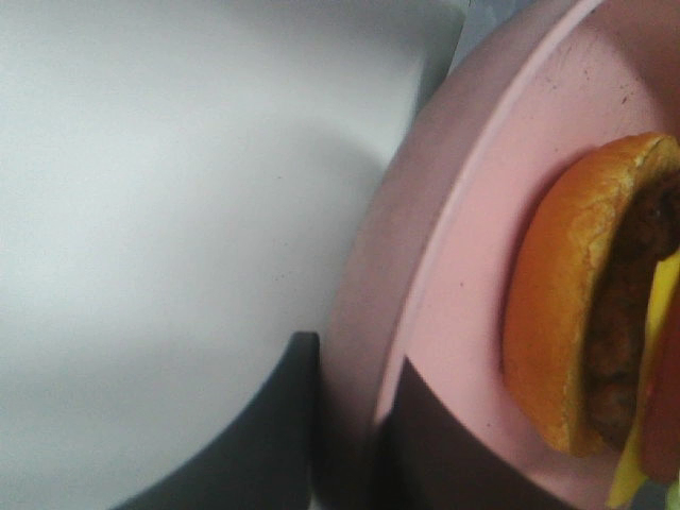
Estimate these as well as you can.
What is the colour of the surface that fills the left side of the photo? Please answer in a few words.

Pale grey or white

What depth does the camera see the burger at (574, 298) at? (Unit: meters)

About 0.126m from the camera.

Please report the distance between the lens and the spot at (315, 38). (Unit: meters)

It's 0.257m away.

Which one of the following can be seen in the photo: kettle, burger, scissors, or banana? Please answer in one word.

Burger

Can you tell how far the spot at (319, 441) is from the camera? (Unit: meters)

Roughly 0.089m from the viewpoint.

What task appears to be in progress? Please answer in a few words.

Handling a dish of food

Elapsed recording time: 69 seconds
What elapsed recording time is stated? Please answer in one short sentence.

The stated elapsed recording time is 69 seconds.

